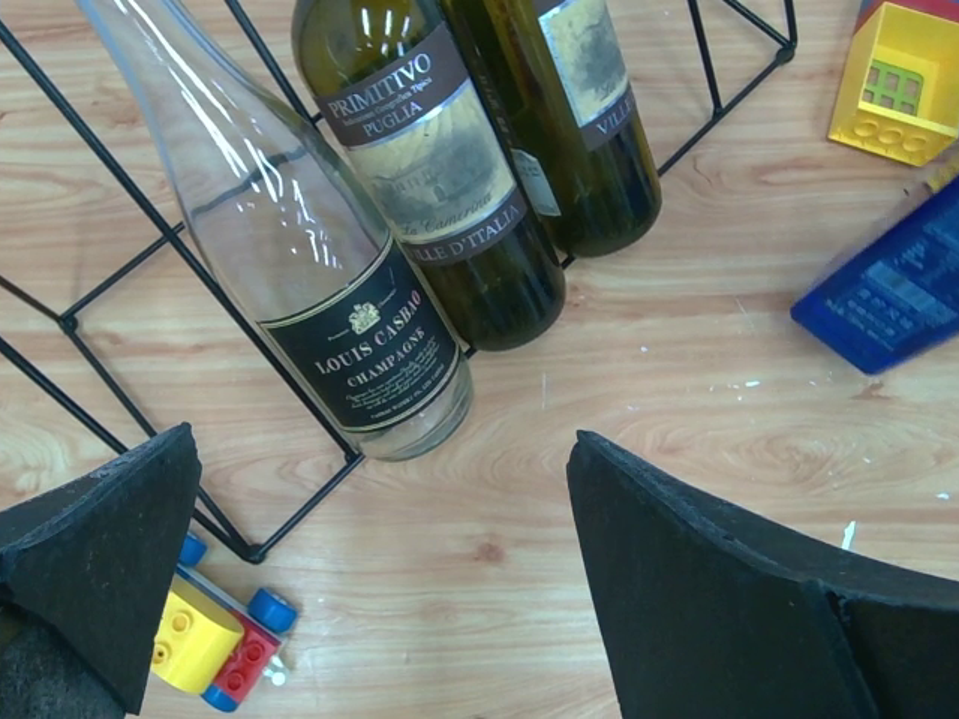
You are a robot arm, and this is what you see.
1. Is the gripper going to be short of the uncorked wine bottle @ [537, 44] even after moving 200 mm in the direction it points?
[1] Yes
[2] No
[1]
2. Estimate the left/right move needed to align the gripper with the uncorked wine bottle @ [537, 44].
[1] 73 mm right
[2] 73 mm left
[1]
